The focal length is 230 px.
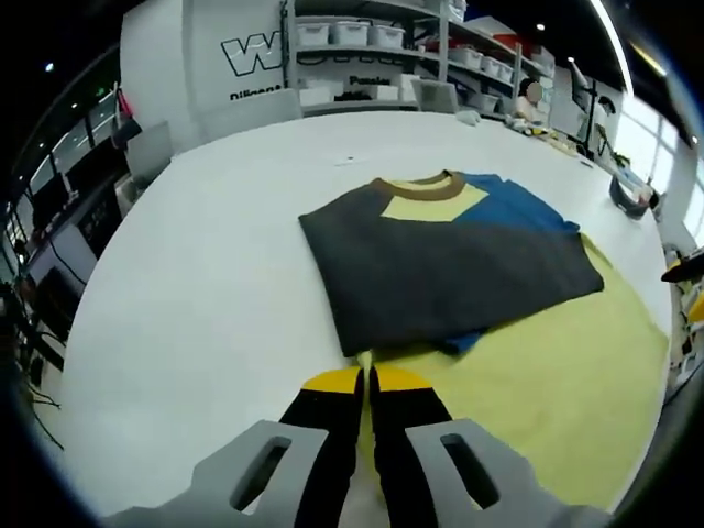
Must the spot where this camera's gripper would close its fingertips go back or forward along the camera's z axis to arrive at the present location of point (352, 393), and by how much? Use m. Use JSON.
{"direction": "back", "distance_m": 0.042}

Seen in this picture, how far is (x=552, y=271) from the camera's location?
163 millimetres

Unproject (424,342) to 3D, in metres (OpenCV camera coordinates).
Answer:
(0.040, 0.047, 0.130)

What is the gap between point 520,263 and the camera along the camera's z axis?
169 millimetres

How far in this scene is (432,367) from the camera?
12.0 cm

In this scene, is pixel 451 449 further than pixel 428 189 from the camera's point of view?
No

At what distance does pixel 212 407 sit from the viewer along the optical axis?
0.101 meters

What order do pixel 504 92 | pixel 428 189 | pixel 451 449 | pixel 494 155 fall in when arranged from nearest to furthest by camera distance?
pixel 451 449
pixel 428 189
pixel 494 155
pixel 504 92

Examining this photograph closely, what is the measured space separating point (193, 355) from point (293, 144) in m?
0.473

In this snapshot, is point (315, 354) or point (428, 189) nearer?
point (315, 354)

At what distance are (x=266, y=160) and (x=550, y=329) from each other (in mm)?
486

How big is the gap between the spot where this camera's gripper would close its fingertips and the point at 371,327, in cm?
2.0

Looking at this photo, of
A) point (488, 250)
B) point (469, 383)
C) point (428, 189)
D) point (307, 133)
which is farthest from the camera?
point (307, 133)

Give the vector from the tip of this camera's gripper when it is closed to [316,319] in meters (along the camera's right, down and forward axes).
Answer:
(-0.025, -0.013, 0.026)

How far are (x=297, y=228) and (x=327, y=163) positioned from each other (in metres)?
0.184

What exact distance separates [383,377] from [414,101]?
8.173 ft

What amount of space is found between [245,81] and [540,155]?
8.098ft

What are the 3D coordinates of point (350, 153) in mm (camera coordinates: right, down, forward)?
(-12, -200, 390)

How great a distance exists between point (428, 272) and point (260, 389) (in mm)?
137

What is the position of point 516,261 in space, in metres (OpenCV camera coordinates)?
(0.139, -0.002, 0.170)

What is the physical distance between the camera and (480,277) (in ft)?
0.521

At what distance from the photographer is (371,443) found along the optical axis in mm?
89

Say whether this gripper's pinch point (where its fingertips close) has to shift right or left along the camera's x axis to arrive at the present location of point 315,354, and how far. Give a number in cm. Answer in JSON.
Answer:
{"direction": "left", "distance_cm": 2.3}

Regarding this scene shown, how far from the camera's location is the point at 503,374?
0.110 meters

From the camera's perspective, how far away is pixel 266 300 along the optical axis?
0.162m

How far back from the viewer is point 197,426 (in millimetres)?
90

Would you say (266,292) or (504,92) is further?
(504,92)
